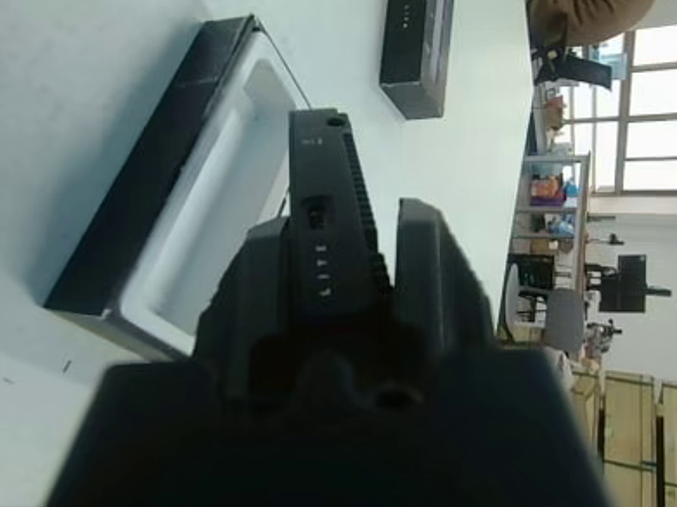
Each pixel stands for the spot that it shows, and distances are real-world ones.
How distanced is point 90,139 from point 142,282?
0.140ft

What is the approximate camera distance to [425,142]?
397mm

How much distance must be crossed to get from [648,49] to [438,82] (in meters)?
4.790

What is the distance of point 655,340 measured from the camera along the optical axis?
4121 mm

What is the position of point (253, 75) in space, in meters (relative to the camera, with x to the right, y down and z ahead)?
(-0.029, -0.061, 0.175)

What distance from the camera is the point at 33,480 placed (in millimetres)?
130

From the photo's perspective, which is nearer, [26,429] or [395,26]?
[26,429]

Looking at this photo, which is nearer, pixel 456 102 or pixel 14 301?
pixel 14 301

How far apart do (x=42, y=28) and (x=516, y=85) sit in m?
0.735

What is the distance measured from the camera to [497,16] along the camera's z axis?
0.612 metres

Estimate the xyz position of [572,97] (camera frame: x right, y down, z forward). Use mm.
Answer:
(2182, -1456, 4748)

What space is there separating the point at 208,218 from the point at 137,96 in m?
0.045

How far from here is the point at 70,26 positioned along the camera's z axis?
129 mm

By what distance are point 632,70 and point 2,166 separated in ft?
16.890

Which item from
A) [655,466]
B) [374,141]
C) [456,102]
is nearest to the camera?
[374,141]

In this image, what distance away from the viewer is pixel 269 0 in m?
0.204

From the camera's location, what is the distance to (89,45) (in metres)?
0.134

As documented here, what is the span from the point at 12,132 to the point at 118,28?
44mm

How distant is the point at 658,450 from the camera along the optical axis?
111.78 inches

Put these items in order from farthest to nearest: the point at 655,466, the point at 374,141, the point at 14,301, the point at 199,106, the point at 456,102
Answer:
the point at 655,466 → the point at 456,102 → the point at 374,141 → the point at 199,106 → the point at 14,301

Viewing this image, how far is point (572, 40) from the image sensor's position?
254.1cm

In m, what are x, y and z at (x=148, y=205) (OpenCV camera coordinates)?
(-0.050, -0.013, 0.134)
